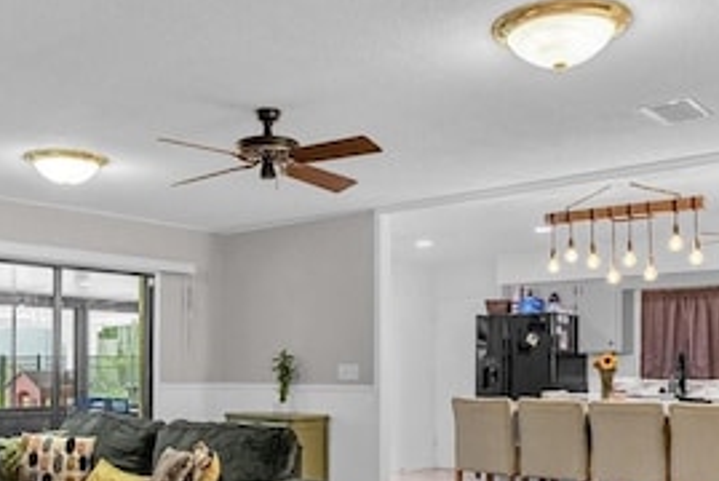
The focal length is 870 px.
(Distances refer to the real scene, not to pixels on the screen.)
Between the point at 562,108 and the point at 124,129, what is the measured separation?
2303 millimetres

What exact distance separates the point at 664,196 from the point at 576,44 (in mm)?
4382

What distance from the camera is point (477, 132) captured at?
4.99 meters

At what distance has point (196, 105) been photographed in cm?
438

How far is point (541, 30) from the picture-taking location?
3272 mm

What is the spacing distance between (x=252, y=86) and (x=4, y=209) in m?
3.37

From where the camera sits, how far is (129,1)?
3189 millimetres

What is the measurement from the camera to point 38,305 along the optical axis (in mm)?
6991

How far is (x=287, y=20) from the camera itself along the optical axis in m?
3.37

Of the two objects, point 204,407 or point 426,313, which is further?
point 426,313

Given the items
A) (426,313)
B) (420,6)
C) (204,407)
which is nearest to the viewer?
(420,6)

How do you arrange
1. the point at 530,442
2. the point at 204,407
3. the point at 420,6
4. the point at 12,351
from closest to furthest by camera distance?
1. the point at 420,6
2. the point at 530,442
3. the point at 12,351
4. the point at 204,407

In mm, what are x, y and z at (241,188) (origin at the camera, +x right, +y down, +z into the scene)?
(-852, -357, 6352)

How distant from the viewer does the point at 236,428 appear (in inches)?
171

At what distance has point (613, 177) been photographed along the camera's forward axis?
5941mm

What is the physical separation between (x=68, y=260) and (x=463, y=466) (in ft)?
11.8

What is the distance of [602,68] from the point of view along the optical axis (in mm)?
3992

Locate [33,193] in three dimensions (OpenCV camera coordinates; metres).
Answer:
(-2.42, -0.33, 6.47)

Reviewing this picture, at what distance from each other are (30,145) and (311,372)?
3.20m

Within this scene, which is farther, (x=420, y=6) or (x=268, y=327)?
(x=268, y=327)

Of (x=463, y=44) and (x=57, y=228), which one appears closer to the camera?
(x=463, y=44)

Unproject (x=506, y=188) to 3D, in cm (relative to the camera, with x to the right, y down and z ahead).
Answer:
(105, -35, 644)

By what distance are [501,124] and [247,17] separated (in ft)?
6.29
